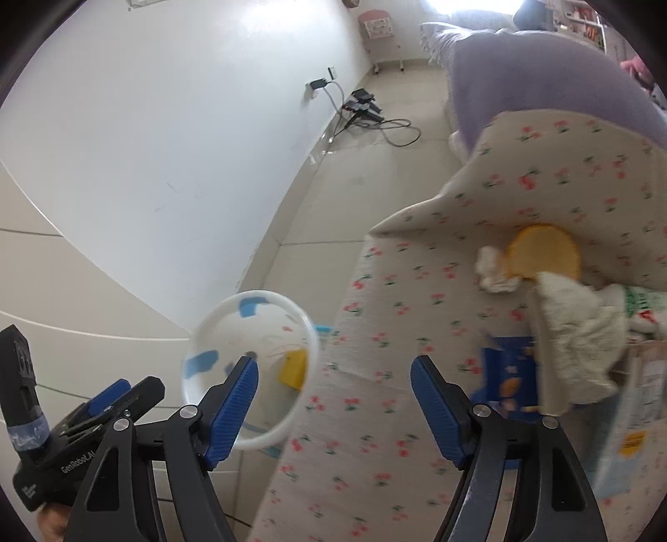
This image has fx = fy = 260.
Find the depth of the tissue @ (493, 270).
approx. 7 in
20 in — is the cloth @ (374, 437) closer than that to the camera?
yes
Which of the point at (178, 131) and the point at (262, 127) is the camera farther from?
the point at (262, 127)
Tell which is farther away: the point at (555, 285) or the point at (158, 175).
the point at (158, 175)
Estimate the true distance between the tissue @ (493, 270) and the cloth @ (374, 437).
approx. 7 in
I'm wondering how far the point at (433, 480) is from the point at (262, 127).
approx. 35 in
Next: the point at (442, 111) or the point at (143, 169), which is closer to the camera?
the point at (143, 169)
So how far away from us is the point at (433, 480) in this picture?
approx. 6 in
